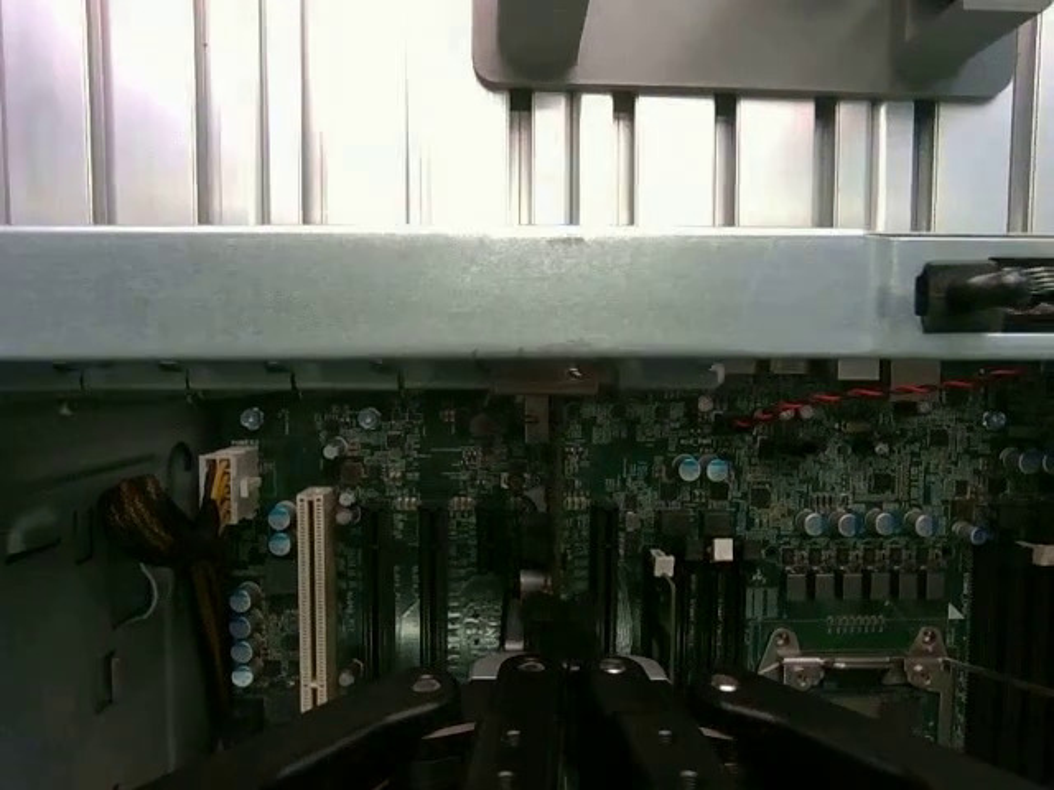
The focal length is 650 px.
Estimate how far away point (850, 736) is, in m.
0.087
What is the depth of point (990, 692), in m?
0.239
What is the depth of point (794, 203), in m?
0.252
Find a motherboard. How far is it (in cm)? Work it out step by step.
Location: (784, 522)
Edges: (229, 546), (974, 555)
Size in the image = √((974 - 229)² + (555 - 546)²) = 745 px
Real size ≈ 27.4 cm
Depth = focal length · real size / size in the image = 650 · 27.4 / 745 = 23.9 cm
